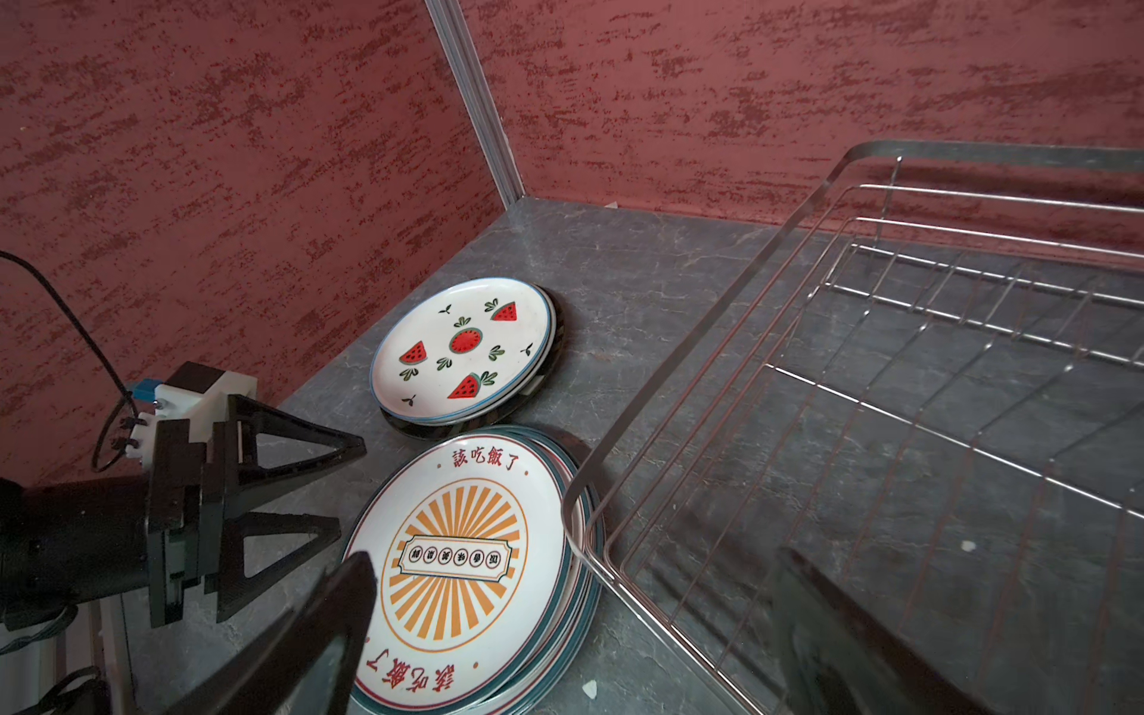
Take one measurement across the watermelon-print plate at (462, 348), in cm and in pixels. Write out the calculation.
Actual size ≈ 20.6 cm
Edge pixels: (378, 402), (546, 300)
Apparent size = √((546 − 378)² + (402 − 300)²) = 197 px
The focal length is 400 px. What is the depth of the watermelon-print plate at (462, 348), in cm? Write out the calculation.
Distance from the camera = focal length × actual size ÷ apparent size = 400 × 20.6 ÷ 197 = 41.8 cm
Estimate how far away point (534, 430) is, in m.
0.359
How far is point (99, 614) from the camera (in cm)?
38.8
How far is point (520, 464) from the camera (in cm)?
33.8
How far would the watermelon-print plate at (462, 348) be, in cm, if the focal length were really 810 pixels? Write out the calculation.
Distance from the camera = focal length × actual size ÷ apparent size = 810 × 20.6 ÷ 197 = 84.7 cm
